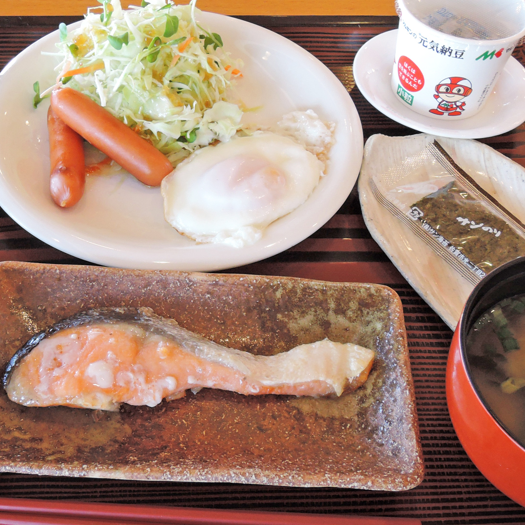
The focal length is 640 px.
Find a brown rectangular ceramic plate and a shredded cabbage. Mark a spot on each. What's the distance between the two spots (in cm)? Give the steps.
Brown rectangular ceramic plate: pixel (208, 414), depth ≈ 27.5 cm
Shredded cabbage: pixel (154, 72), depth ≈ 38.9 cm
Offset in the image plane ≈ 18.1 cm
Depth offset = 38.9 - 27.5 = 11.4 cm
Straight-line distance = √(offset in the image plane² + depth offset²) = √(18.1² + 11.4²) = 21.4 cm
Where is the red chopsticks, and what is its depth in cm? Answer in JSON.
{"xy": [94, 512], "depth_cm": 22.5}
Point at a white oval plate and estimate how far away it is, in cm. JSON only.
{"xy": [138, 206], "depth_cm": 35.7}
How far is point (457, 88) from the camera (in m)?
0.36
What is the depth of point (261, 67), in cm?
41.9
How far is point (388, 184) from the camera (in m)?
0.35
